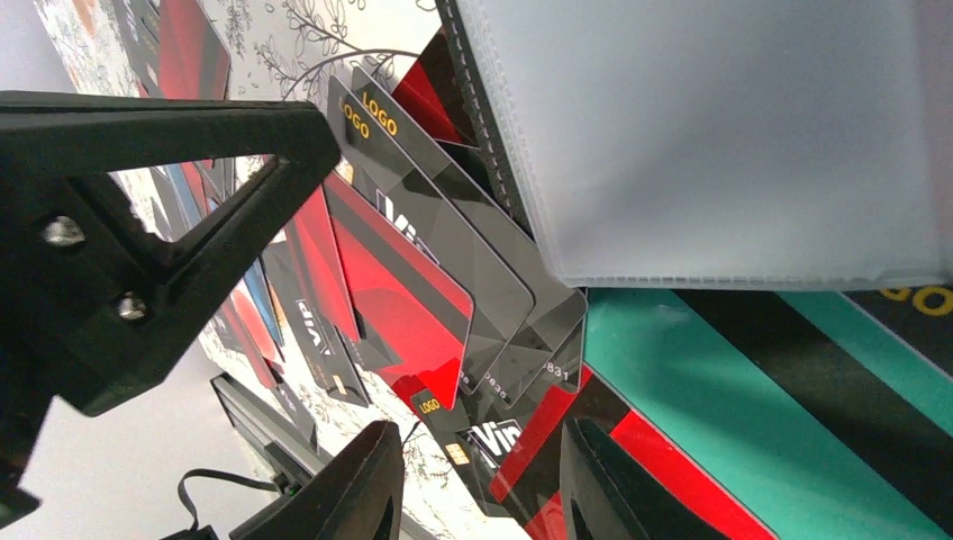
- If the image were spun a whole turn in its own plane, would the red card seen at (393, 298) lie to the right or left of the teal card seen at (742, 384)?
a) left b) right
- a
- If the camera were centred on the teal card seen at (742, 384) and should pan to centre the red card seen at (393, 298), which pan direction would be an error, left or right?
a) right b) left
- a
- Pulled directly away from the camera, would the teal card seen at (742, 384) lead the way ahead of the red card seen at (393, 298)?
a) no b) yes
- a
